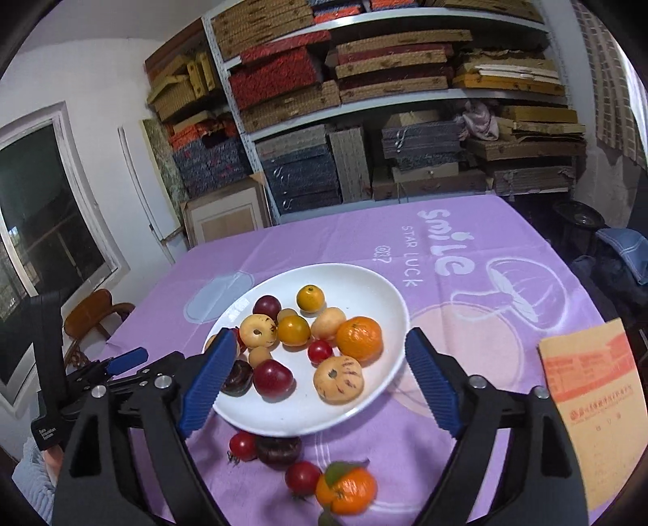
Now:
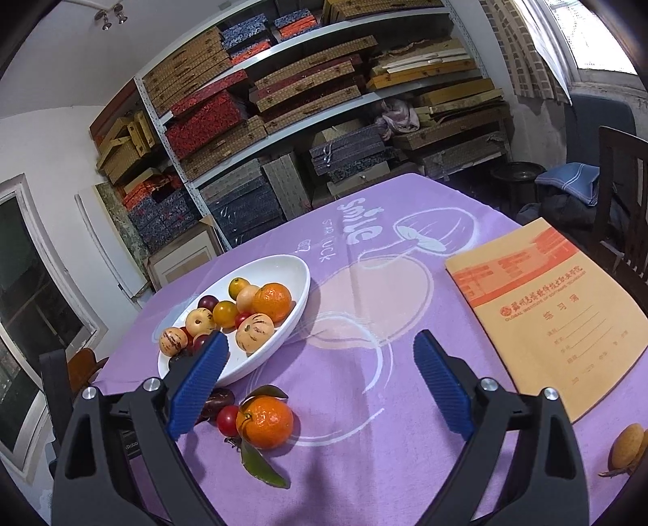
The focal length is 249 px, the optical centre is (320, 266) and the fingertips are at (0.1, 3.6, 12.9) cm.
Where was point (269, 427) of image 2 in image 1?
[357, 503]
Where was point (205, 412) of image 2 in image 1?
[271, 462]
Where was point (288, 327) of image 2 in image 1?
[380, 382]
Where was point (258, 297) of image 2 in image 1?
[347, 333]
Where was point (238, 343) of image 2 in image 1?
[317, 387]
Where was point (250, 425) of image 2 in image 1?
[339, 501]
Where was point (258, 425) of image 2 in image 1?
[346, 501]
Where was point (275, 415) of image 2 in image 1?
[364, 491]
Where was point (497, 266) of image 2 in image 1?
[579, 363]
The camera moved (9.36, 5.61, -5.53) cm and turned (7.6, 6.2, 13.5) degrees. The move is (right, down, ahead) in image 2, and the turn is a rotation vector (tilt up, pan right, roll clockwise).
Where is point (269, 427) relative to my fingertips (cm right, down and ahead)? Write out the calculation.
Same point in image 1: (357, 503)
Lens distortion: too large to triangulate
Depth ≈ 15.1 cm
Right of the camera ≈ -3.7 cm
Down from the camera ≈ 11.7 cm
From the fingertips = (right, down, depth) - fingertips = (-3.7, 11.7, 15.1) - (0.1, 3.6, 12.9) = (-3.8, 8.1, 2.2) cm
Between the fingers? no
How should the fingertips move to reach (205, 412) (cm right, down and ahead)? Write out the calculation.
Same point in image 1: (271, 462)
Lens distortion: too large to triangulate
Depth ≈ 18.9 cm
Right of the camera ≈ -10.9 cm
Down from the camera ≈ 13.9 cm
From the fingertips = (right, down, depth) - fingertips = (-10.9, 13.9, 18.9) - (0.1, 3.6, 12.9) = (-11.0, 10.3, 6.0) cm
Between the fingers? no
